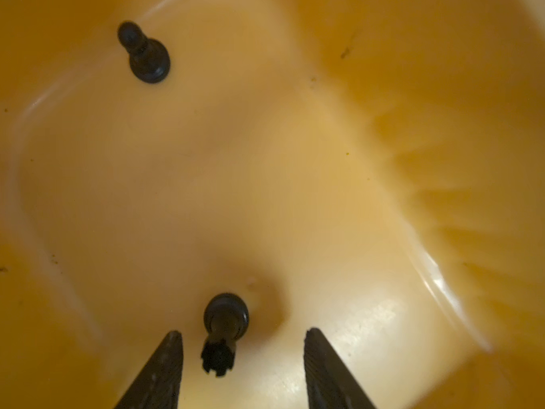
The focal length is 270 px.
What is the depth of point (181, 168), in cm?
12.1
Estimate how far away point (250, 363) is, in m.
0.120
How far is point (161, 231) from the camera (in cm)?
11.9
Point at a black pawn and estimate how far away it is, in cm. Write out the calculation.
Pixel: (145, 55)
Edges: (129, 57), (162, 43)
Size in pixels = √((162 - 129)² + (57 - 43)²) = 36 px
True size ≈ 1.5 cm
Depth = focal length · true size / size in pixels = 270 · 1.5 / 36 = 11.2 cm
